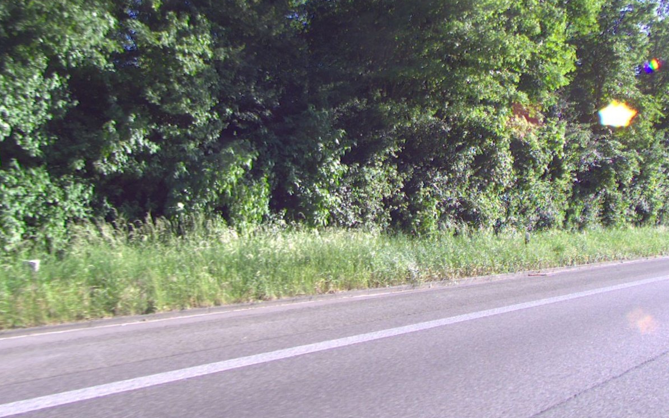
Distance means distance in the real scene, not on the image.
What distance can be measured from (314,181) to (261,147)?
1.85 m

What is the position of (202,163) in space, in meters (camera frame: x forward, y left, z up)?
(12.44, 3.00, 0.99)

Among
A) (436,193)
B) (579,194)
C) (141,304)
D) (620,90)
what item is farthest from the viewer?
(620,90)

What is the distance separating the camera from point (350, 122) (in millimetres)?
17234

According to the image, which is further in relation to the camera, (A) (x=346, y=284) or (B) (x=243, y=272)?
(A) (x=346, y=284)

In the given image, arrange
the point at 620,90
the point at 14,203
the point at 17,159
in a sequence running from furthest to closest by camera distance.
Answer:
the point at 620,90 > the point at 17,159 > the point at 14,203

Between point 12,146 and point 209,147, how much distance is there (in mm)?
4702

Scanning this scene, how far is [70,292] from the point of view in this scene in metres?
7.68

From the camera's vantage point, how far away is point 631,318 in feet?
29.7

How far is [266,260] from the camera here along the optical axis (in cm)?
1056

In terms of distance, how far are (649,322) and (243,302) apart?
6.21 m

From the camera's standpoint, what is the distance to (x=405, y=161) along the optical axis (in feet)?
69.7

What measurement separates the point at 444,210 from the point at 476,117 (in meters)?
3.51

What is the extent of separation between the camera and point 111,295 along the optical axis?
26.6 ft

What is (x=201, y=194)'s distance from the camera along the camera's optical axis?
40.8 ft

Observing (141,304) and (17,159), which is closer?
(141,304)

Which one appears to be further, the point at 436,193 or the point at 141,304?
the point at 436,193

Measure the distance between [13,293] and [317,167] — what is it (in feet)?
30.7

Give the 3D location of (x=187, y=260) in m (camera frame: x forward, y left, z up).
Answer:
(9.47, 2.54, -0.87)

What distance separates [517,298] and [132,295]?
282 inches

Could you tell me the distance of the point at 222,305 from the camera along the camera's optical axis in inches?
362

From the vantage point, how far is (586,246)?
21.2 meters

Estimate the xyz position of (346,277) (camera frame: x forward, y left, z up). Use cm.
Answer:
(1173, -24, -139)
